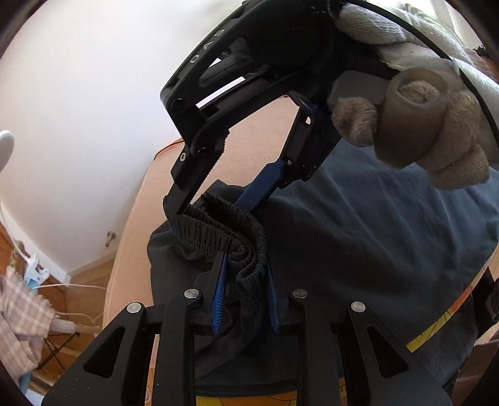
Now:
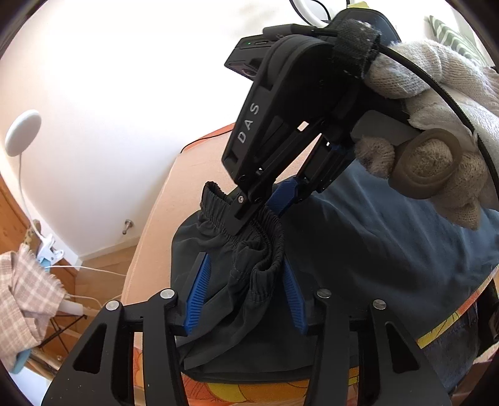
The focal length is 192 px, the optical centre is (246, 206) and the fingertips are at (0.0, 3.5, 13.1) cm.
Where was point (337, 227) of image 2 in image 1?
[311, 231]
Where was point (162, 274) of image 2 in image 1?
[141, 286]
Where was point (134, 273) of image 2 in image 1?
[113, 287]
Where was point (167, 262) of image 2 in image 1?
[146, 273]
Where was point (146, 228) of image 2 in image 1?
[123, 240]
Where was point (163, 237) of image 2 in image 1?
[139, 248]
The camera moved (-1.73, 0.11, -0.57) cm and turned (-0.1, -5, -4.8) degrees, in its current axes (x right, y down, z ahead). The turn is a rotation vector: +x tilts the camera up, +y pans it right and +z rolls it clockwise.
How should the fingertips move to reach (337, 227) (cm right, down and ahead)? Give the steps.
Same point in image 1: (311, 231)
Lens distortion: too large to triangulate
Estimated depth ≈ 15.8 cm
Right of the camera ≈ 8.1 cm
Down from the camera ≈ 1.9 cm
From the fingertips = (right, down, depth) - fingertips = (8.1, 1.9, 15.8) - (0.0, 3.5, 13.1) = (8.1, -1.6, 2.7) cm
Between the fingers? no
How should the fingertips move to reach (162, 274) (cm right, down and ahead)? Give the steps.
Same point in image 1: (141, 286)
Lens distortion: too large to triangulate
Estimated depth ≈ 20.0 cm
Right of the camera ≈ -9.9 cm
Down from the camera ≈ 8.1 cm
From the fingertips = (right, down, depth) - fingertips = (-9.9, 8.1, 20.0) - (0.0, 3.5, 13.1) = (-9.9, 4.6, 6.9) cm
Between the fingers? no
